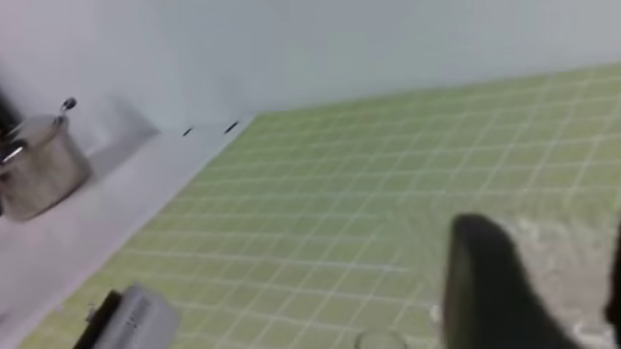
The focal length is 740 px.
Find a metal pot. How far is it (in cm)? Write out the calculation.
Pixel: (34, 167)
Endpoints: (15, 128), (61, 198)
Apparent size = √((61 - 15)² + (198 - 128)²) = 84 px
Physical size ≈ 17.0 cm
Depth = focal length × physical size / apparent size = 740 × 17.0 / 84 = 149.8 cm
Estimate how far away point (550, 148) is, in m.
0.750
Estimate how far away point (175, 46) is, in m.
1.359
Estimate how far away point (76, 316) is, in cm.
95.3
